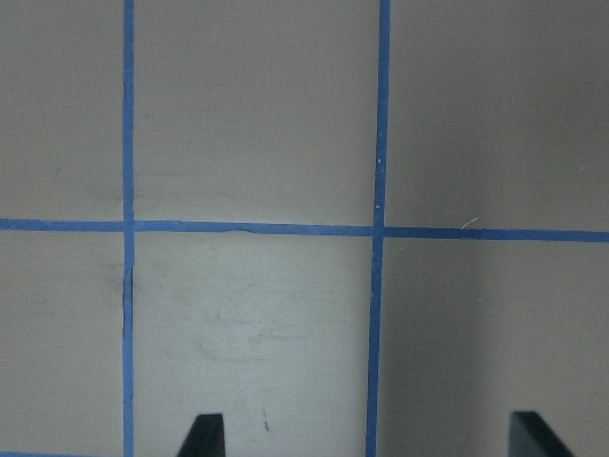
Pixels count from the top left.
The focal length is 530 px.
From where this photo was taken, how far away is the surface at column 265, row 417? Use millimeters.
518

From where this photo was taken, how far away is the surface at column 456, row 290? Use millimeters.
496

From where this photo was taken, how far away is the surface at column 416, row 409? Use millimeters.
505

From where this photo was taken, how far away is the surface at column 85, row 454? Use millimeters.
535

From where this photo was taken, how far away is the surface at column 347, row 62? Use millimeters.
495

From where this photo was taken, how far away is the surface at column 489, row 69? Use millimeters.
485

